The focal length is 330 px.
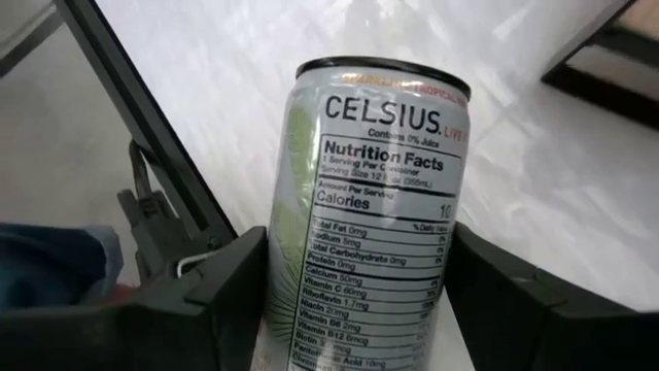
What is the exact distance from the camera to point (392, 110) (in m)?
0.081

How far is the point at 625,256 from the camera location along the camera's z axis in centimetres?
13.2

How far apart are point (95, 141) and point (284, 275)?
47.11 inches

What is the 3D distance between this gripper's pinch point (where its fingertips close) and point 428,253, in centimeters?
2.8

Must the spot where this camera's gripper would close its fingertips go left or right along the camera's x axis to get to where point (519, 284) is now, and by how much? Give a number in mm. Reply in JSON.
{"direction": "right", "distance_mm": 27}

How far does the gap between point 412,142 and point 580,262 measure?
10.8 centimetres

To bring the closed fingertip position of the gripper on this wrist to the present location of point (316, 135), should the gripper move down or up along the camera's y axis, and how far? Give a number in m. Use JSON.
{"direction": "up", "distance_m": 0.031}

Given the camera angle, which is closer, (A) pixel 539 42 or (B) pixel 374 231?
(B) pixel 374 231

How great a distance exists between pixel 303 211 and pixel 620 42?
0.117 meters

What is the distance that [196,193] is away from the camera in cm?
17.4

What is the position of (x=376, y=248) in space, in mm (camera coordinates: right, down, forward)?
(12, 16, 82)

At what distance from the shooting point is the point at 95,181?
1017mm

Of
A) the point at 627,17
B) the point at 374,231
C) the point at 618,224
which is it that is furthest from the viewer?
the point at 618,224

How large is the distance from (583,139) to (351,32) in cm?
11.5

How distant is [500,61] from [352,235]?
0.120 metres

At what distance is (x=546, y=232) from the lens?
0.457ft

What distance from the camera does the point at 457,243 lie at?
8.9cm

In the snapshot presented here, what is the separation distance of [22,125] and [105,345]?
1.477 metres

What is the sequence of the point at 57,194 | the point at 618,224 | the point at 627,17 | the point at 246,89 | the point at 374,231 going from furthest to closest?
1. the point at 57,194
2. the point at 246,89
3. the point at 618,224
4. the point at 627,17
5. the point at 374,231

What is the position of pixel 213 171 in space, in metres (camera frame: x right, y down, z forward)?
(-0.060, -0.007, 0.176)

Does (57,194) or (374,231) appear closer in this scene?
(374,231)

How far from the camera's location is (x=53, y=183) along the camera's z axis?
1057 millimetres

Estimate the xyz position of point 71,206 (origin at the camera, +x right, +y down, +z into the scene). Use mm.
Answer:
(-797, 66, 1027)

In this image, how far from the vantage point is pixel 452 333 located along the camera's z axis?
0.474 feet

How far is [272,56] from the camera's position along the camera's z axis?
0.174 m

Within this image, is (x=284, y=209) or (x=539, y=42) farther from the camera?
(x=539, y=42)

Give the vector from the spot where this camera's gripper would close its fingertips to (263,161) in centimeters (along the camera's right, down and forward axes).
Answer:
(-4.3, -3.1, 6.1)
